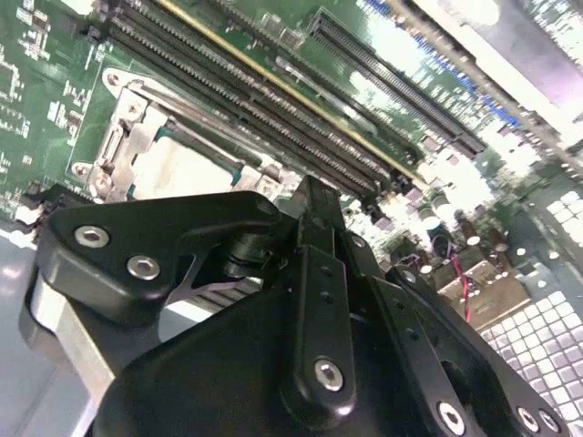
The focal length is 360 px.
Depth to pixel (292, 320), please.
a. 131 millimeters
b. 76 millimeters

b.

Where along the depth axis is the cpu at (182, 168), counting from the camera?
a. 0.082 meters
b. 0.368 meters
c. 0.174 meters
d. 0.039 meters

c.

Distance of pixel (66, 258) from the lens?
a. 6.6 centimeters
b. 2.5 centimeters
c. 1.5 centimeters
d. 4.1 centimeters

a.

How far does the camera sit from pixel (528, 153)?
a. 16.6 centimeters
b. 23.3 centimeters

a.

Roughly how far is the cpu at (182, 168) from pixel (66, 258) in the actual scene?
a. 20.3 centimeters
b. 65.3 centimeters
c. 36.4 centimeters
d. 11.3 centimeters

d.

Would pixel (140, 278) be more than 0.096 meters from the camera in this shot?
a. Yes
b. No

b.

